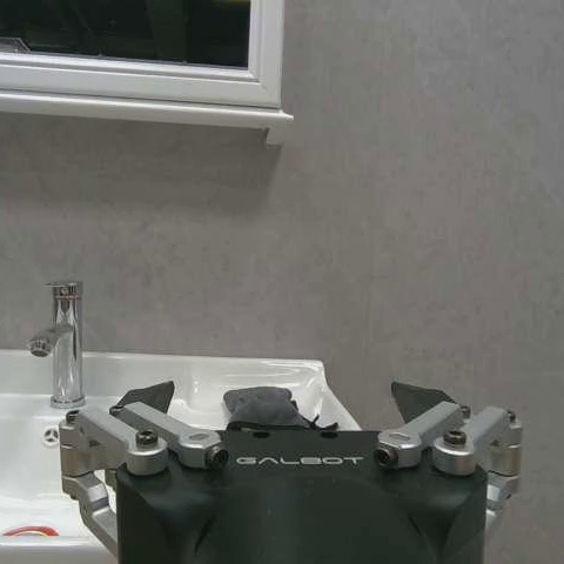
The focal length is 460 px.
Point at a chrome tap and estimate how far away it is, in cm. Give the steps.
Pixel: (64, 357)
Edges: (54, 282), (57, 407)
Size in pixels = √((57 − 54)² + (407 − 282)²) = 125 px
Actual size ≈ 18.8 cm
Depth = focal length × actual size / size in pixels = 460 × 18.8 / 125 = 69.2 cm
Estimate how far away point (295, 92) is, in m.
0.75
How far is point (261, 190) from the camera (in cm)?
75.5
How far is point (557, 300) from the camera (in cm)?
79.5
